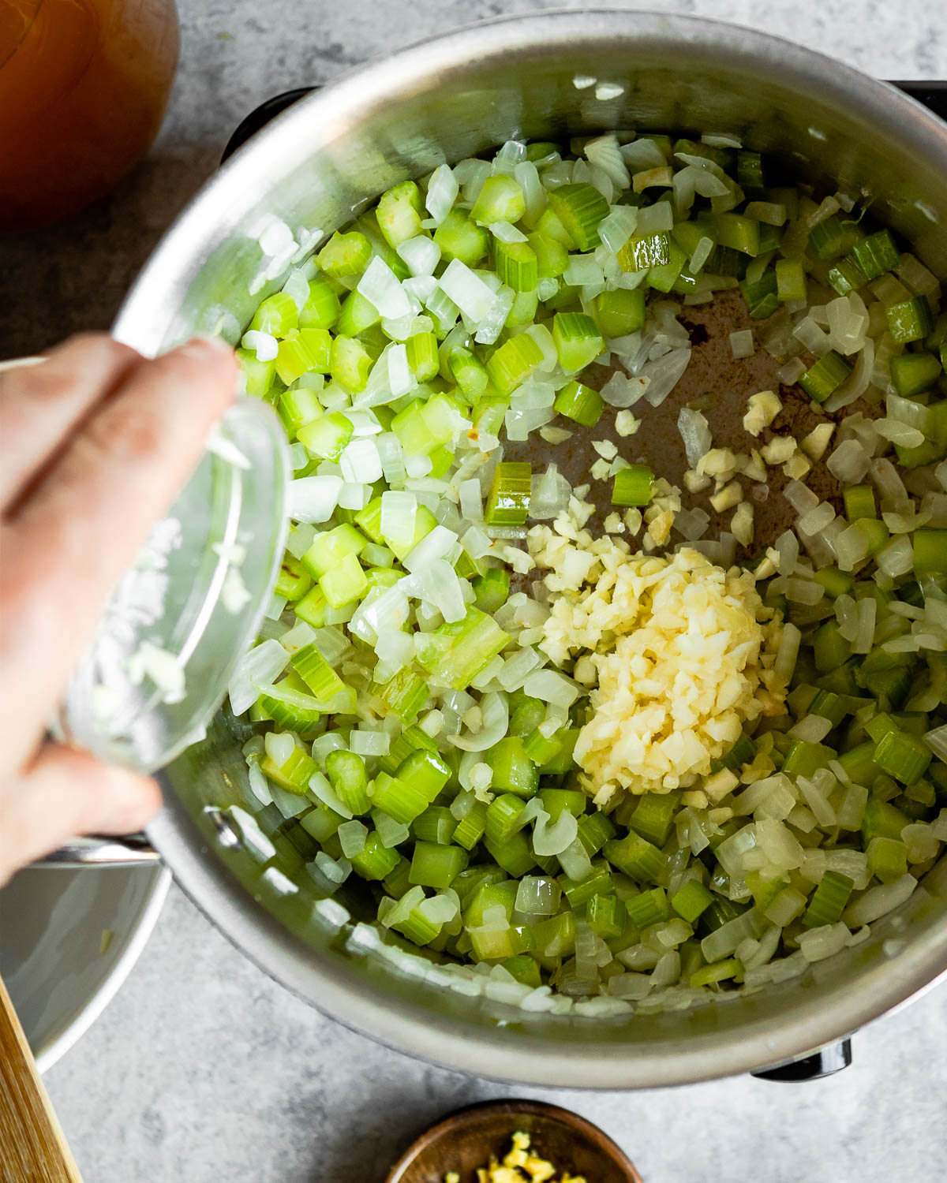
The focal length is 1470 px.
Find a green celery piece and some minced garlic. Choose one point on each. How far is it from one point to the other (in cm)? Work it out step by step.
Green celery piece: at (462, 648), depth ≈ 36.9 cm
Minced garlic: at (657, 659), depth ≈ 36.3 cm
Gap across the image ≈ 4.9 cm
Depth gap = 36.9 - 36.3 = 0.6 cm
Distance = √(gap across the image² + depth gap²) = √(4.9² + 0.6²) = 4.9 cm
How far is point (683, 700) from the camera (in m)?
0.356
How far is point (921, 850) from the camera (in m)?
0.341
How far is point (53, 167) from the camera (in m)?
0.367
